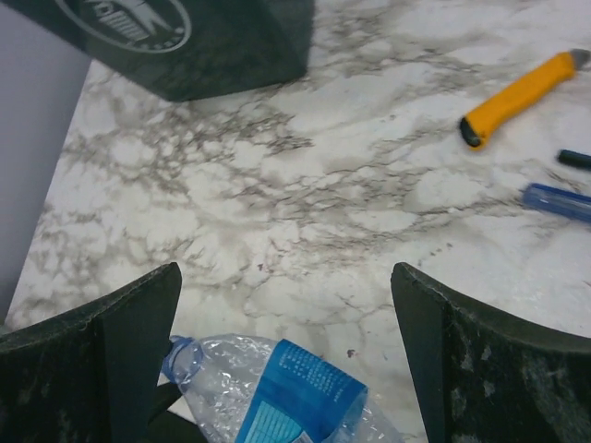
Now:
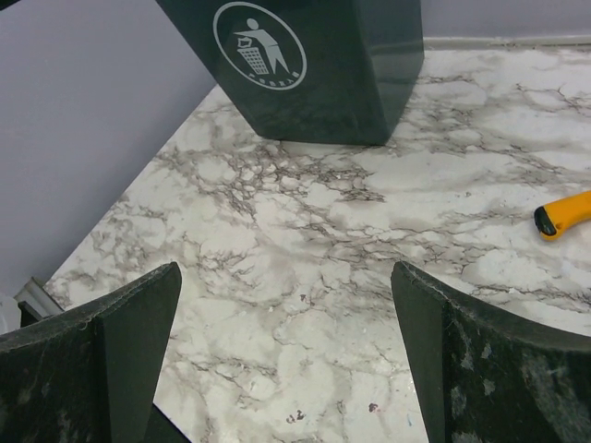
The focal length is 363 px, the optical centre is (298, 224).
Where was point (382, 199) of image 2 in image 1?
[310, 143]
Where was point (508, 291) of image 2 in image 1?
[448, 211]
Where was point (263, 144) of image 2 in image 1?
[172, 109]
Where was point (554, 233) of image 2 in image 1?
[480, 143]
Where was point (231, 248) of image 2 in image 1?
[176, 235]
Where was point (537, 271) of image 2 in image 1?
[471, 184]
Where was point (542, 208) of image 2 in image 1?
[465, 119]
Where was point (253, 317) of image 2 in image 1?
[220, 298]
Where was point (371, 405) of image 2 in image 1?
[349, 351]
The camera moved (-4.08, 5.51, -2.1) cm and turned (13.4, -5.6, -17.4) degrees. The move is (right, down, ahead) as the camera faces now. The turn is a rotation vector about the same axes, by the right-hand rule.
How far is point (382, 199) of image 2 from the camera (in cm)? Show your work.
Same point in image 1: (310, 143)
Lens distortion: small
Corrected for the turn = (310, 143) rotated by (-13.4, 5.6, 17.4) degrees = (355, 240)
Parallax in y = 240 - 199 = 41 px
Pixels from centre = 240 - 224 = 16 px
Depth = (focal length · move down - pixels from centre · move ahead) / parallax = (363 · 5.51 - 16 · (-2.1)) / 41 = (2000.13 - (-33.6)) / 41 = 2033.73 / 41 = 49.6 cm
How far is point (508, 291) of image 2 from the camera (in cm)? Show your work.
Same point in image 1: (448, 211)
Lens distortion: small
Corrected for the turn = (448, 211) rotated by (-13.4, 5.6, 17.4) degrees = (481, 353)
Parallax in y = 353 - 291 = 62 px
Pixels from centre = 353 - 224 = 129 px
Depth = (focal length · move down - pixels from centre · move ahead) / parallax = (363 · 5.51 - 129 · (-2.1)) / 62 = (2000.13 - (-270.9)) / 62 = 2271.03 / 62 = 36.6 cm
